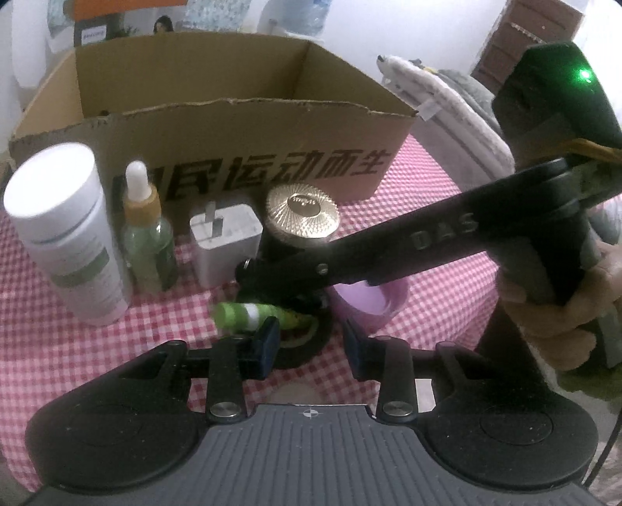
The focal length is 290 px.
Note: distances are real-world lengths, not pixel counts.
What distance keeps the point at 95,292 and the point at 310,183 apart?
0.178 meters

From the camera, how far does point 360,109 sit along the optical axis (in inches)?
7.35

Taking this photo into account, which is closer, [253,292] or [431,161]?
[253,292]

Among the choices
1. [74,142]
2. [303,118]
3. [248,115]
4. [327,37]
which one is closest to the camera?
[74,142]

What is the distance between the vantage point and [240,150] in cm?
17.0

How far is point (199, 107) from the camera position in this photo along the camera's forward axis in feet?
0.428

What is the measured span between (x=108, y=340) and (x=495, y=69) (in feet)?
10.992

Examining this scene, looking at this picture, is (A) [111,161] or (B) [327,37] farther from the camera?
(B) [327,37]

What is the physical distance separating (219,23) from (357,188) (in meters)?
1.676

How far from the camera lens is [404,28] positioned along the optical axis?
1.655 meters

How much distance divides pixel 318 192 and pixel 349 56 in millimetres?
2091

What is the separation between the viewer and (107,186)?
134mm

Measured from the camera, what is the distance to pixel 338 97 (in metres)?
0.301

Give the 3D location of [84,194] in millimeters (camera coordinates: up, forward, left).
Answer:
(26, 90, 93)

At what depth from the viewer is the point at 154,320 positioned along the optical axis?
0.164 meters

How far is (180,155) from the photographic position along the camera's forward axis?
5.89 inches

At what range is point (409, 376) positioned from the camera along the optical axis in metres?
0.077

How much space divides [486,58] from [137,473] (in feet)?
11.233

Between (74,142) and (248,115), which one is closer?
(74,142)

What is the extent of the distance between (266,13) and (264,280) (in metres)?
1.861

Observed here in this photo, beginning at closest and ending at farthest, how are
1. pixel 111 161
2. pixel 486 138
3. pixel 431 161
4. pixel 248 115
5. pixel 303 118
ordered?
pixel 111 161 < pixel 248 115 < pixel 303 118 < pixel 431 161 < pixel 486 138

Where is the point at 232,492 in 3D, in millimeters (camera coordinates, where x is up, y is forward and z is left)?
(-39, 36, 14)

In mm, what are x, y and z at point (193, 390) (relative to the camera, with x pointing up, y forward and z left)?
(-76, 145, 68)
